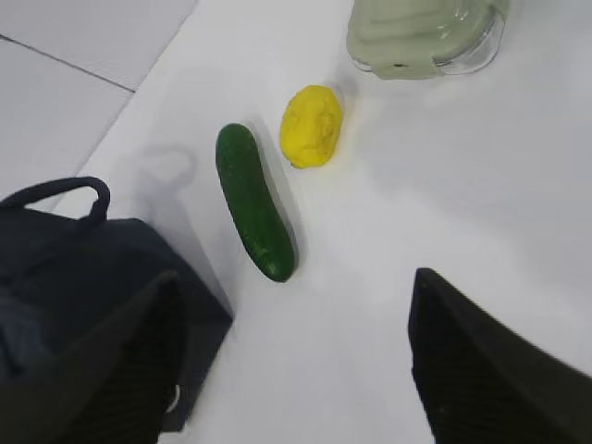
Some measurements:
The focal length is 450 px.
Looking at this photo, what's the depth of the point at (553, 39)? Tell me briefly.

28.0 cm from the camera.

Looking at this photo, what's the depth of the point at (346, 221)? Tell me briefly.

35.8 cm from the camera.

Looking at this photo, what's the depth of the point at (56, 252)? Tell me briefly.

34.2 cm from the camera.

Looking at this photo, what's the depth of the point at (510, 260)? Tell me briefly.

27.0 cm from the camera.

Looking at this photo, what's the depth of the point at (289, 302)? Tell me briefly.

38.1 cm from the camera.

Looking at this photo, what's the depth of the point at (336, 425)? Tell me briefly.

32.8 cm from the camera.

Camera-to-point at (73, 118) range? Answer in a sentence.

It's roughly 67.6 cm from the lens.

